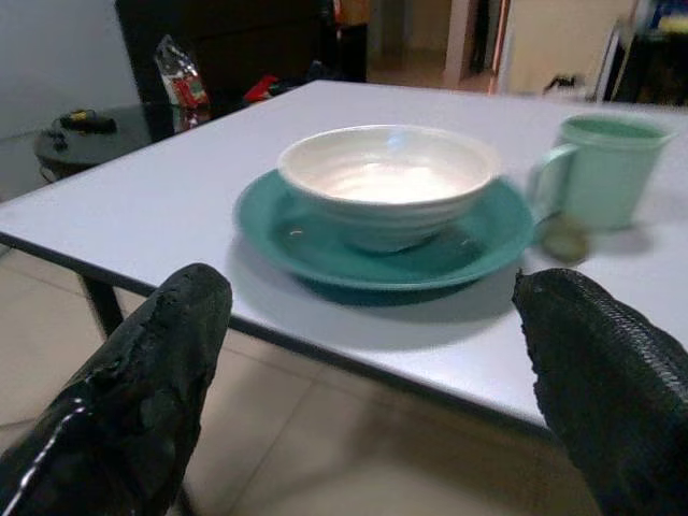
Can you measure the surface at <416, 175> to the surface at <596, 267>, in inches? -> 5.8 in
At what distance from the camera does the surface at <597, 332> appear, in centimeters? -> 7.2 cm
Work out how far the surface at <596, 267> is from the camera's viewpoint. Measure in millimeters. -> 318 mm
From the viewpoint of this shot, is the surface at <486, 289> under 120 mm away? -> No
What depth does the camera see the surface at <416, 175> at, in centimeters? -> 33.4 cm
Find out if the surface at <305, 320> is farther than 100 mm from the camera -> Yes
